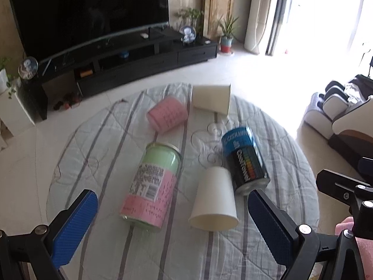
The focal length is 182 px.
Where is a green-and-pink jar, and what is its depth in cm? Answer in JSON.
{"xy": [152, 185], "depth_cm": 24.8}
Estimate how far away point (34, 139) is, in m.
1.30
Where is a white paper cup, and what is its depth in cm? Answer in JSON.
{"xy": [215, 200], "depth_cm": 23.2}
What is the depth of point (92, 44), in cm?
149.3
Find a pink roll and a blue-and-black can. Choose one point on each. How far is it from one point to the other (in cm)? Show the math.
Pink roll: pixel (166, 115), depth ~ 35.6 cm
Blue-and-black can: pixel (246, 162), depth ~ 27.6 cm
Difference in the image plane ~ 15.6 cm
Depth difference = 35.6 - 27.6 = 8.0 cm
Straight-line distance = sqrt(difference in the image plane**2 + depth difference**2) = sqrt(15.6**2 + 8.0**2) = 17.5 cm
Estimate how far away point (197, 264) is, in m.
0.23
